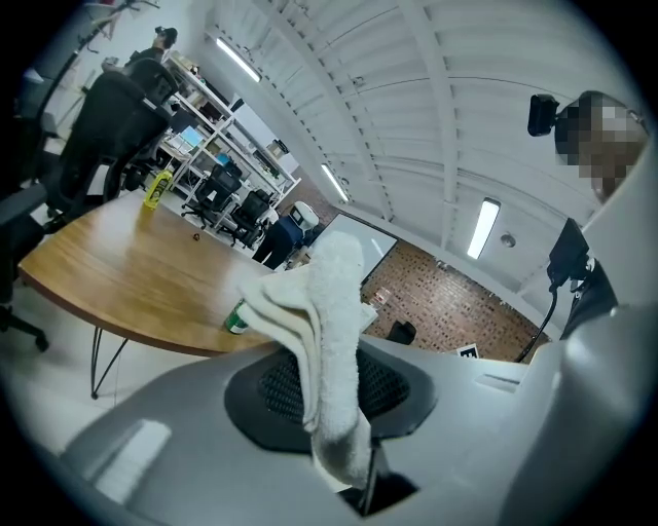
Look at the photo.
The surface at (301, 225) is at a depth of 1.80 meters.
The bottle at (234, 320) is at a depth of 0.33 meters.
The surface at (454, 315) is at a depth of 2.19 meters.
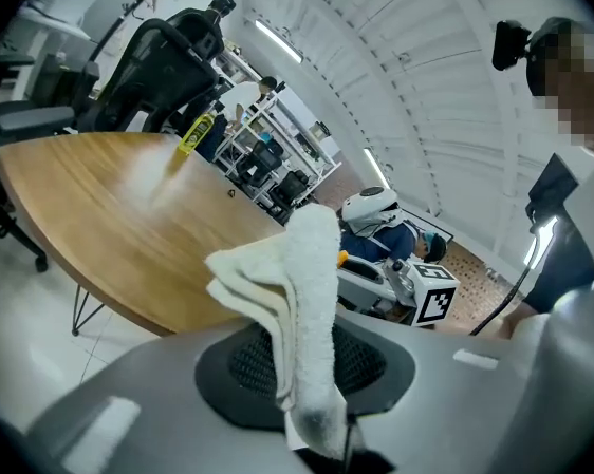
The cloth at (309, 304) is at a depth of 0.08 meters.
The surface at (360, 360) is at a depth of 0.06 meters.
The surface at (294, 159) is at a depth of 3.89 meters.
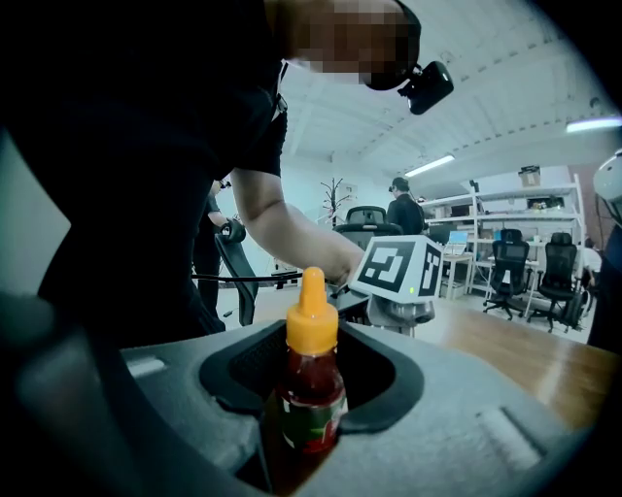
The surface at (438, 309) is at a depth of 0.34 meters.
The surface at (387, 240) is at a depth of 0.14 meters.
The surface at (229, 251) is at a depth of 0.79 meters.
